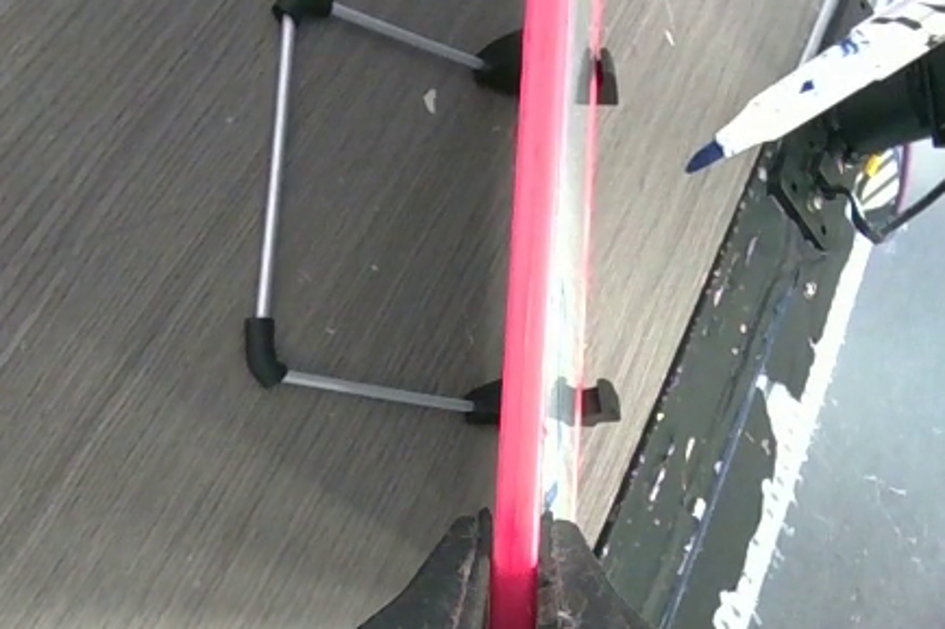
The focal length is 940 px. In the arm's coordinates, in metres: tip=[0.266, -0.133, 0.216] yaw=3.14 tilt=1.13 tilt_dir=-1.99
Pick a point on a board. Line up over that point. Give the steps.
Board: pixel (556, 127)
Spot straight below the gripper: (97, 531)
Gap right in the picture ~ -0.012 m (measured in the arm's xy plane; from this camera angle, the point appears right of the landing spot)
Gap up in the picture ~ 0.056 m
Picture right, in the arm's axes = (cos(yaw), sin(yaw)) = (cos(3.14), sin(3.14)) = (-1.000, 0.002)
Picture up, in the arm's axes = (-sin(yaw), cos(yaw)) = (-0.002, -1.000)
Move = gap right * picture right + gap up * picture up = -0.012 * (-1.000, 0.002) + 0.056 * (-0.002, -1.000) = (0.012, -0.056) m
Goal = tip + move = (0.266, -0.133) + (0.012, -0.056) = (0.278, -0.189) m
Distance to move = sqrt(0.012**2 + (-0.056)**2) = 0.057 m
Lined up already (within 0.02 m)? 0.057 >= 0.02, so no
